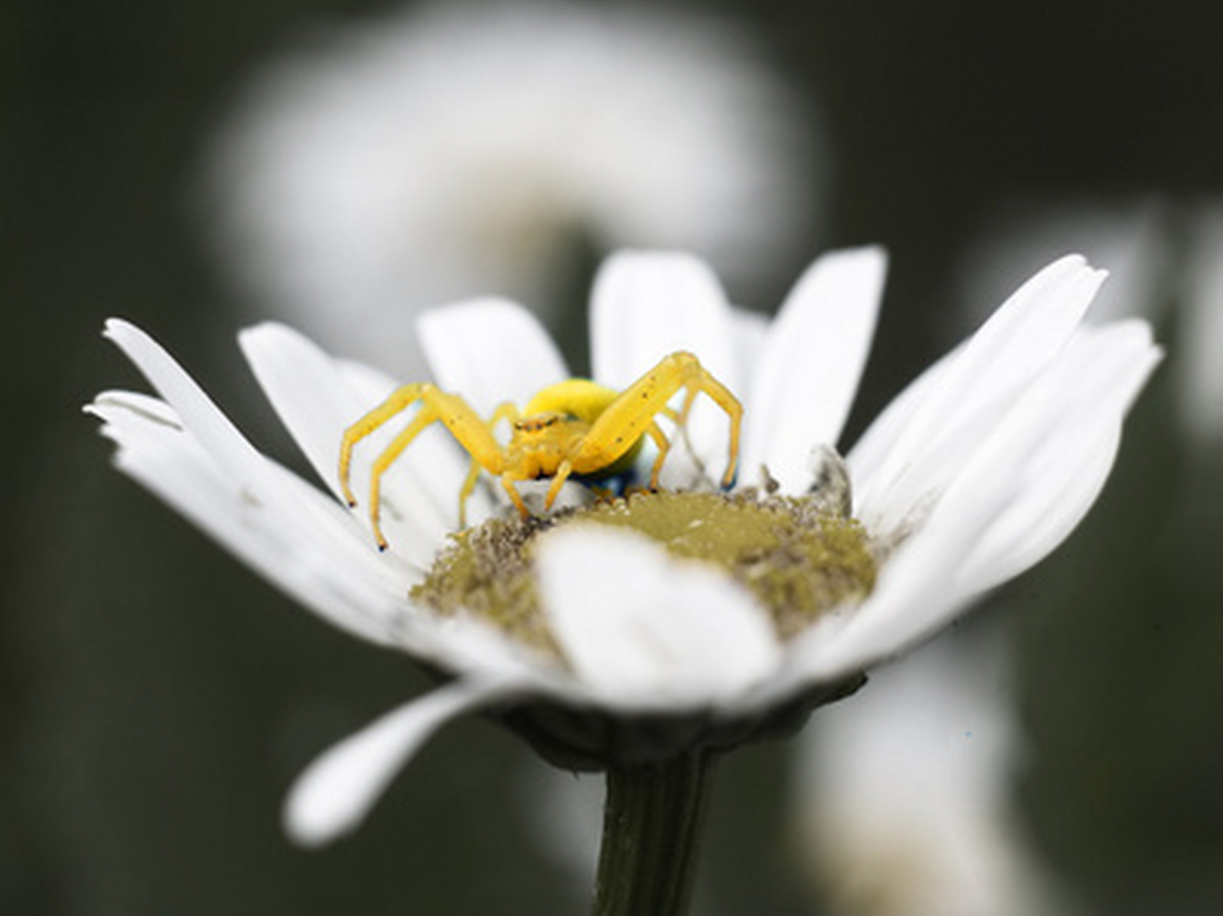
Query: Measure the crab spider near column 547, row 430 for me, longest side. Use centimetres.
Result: 1.5
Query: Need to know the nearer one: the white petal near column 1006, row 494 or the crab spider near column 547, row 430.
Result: white petal
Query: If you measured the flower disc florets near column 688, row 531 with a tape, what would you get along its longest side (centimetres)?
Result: 1.5
